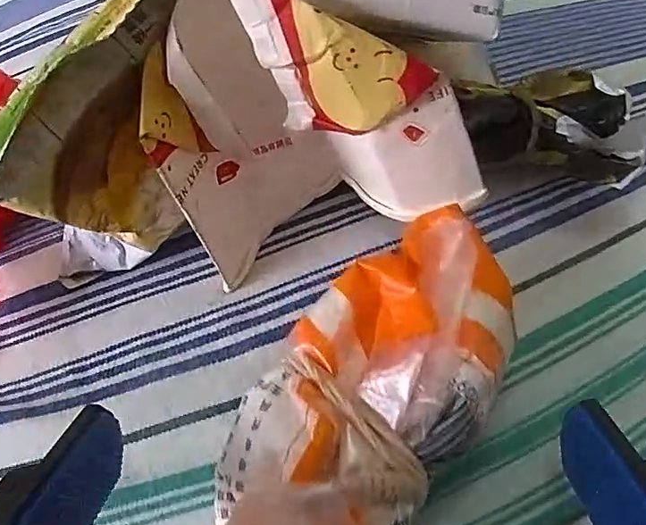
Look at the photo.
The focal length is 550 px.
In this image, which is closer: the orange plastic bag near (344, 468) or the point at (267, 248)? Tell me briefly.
The orange plastic bag near (344, 468) sits closer.
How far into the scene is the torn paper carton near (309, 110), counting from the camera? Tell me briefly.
Around 12.8 centimetres.
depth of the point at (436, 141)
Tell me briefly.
About 12.9 centimetres from the camera.
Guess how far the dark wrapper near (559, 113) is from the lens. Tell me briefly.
14.5 centimetres, roughly.
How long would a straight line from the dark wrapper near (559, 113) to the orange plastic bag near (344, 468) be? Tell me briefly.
Around 11.5 centimetres, point to point.
